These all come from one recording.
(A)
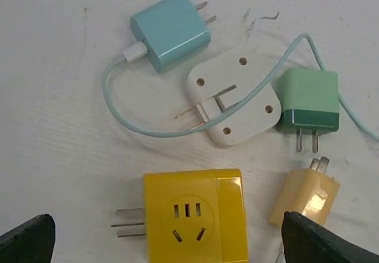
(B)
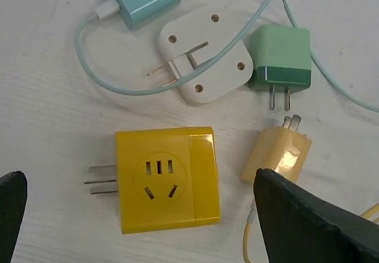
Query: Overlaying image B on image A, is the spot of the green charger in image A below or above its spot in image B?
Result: below
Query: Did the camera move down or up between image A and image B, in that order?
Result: down
